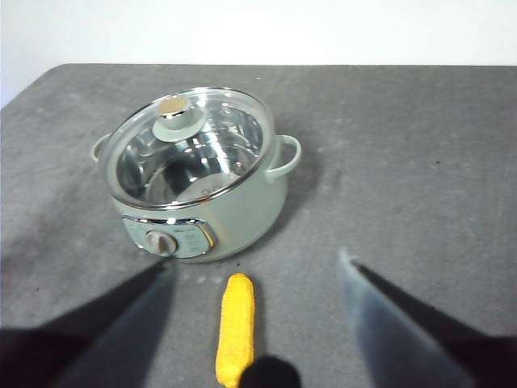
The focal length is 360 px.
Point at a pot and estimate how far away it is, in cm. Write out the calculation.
Location: (235, 214)
Endpoints: (125, 224), (274, 124)
Size in the image = √((274 - 125)² + (224 - 124)²) = 179 px
True size ≈ 22.6 cm
Depth = focal length · true size / size in the image = 360 · 22.6 / 179 = 45.5 cm
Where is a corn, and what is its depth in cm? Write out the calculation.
Location: (235, 327)
Endpoints: (219, 328), (254, 332)
Size in the image = √((254 - 219)² + (332 - 328)²) = 35 px
True size ≈ 4.0 cm
Depth = focal length · true size / size in the image = 360 · 4.0 / 35 = 41.1 cm
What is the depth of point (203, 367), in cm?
42.3
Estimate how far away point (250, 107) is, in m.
0.513
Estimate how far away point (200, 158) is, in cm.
58.9
